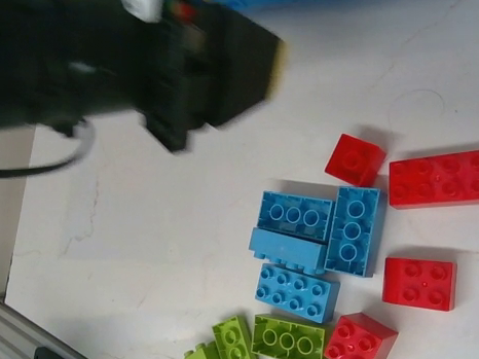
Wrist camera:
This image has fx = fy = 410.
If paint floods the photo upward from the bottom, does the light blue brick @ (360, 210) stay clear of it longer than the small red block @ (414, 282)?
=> Yes.
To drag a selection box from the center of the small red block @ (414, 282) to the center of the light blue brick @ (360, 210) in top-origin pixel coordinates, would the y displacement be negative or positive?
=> Negative.
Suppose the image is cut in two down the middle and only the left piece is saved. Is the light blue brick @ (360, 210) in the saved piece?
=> No.
